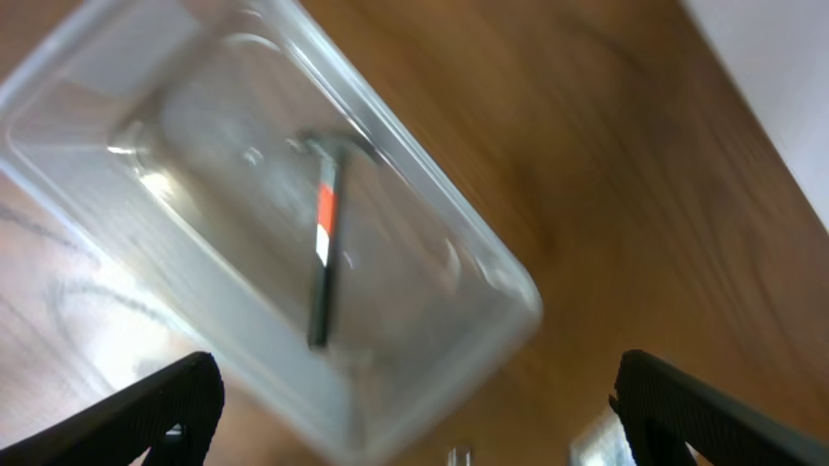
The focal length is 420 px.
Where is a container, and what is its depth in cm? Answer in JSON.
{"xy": [165, 97], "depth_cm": 32.6}
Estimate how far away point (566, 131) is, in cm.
38.6
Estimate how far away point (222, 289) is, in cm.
35.5
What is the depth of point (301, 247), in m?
0.361
